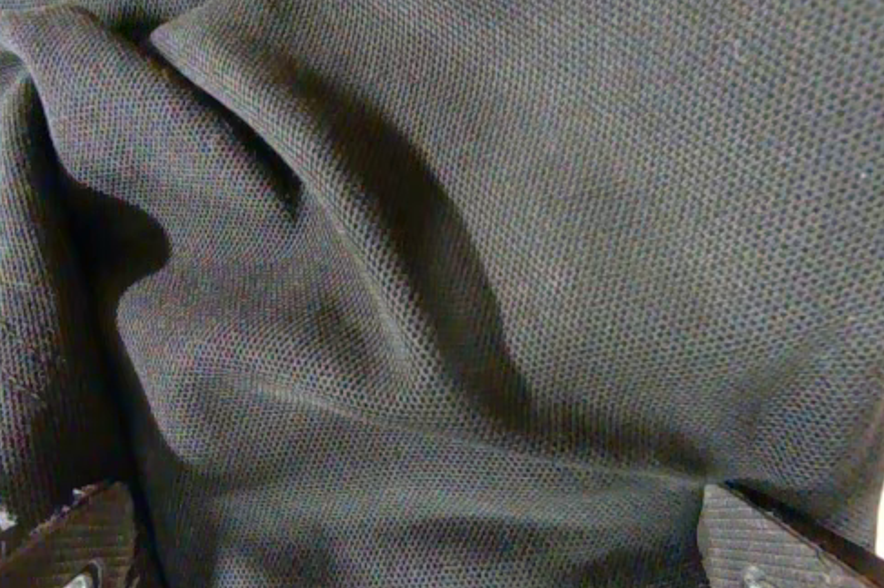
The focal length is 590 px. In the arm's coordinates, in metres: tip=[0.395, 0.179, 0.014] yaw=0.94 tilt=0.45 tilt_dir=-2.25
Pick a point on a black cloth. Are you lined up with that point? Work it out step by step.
Black cloth: pixel (407, 258)
Spot straight below the gripper: (440, 493)
Offset right in the picture ≈ -0.008 m
Offset up in the picture ≈ 0.039 m
Picture right, in the arm's axes = (cos(yaw), sin(yaw)) = (cos(0.94), sin(0.94)) = (0.590, 0.808)
Picture up, in the arm's axes = (-sin(yaw), cos(yaw)) = (-0.808, 0.590)
Move = offset right * picture right + offset up * picture up = -0.008 * (0.590, 0.808) + 0.039 * (-0.808, 0.590) = (-0.036, 0.017) m
Goal = tip + move = (0.395, 0.179) + (-0.036, 0.017) = (0.359, 0.196) m
Length of the move = sqrt((-0.036)^2 + 0.017^2) = 0.040 m
Lined up (within 0.02 m)? 0.040 >= 0.02, so no
